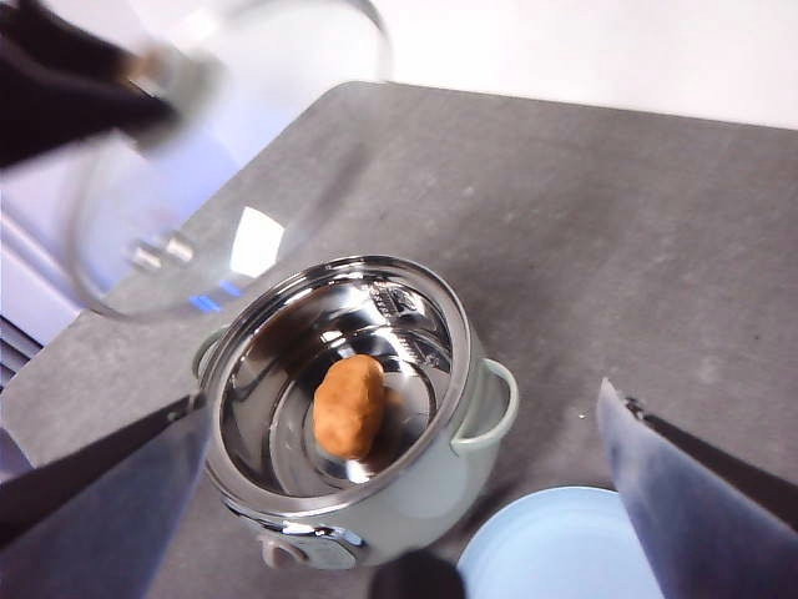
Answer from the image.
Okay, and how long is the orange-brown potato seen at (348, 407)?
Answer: 89 mm
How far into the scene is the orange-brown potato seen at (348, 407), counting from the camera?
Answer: 459 mm
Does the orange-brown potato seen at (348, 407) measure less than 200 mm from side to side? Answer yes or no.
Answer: yes
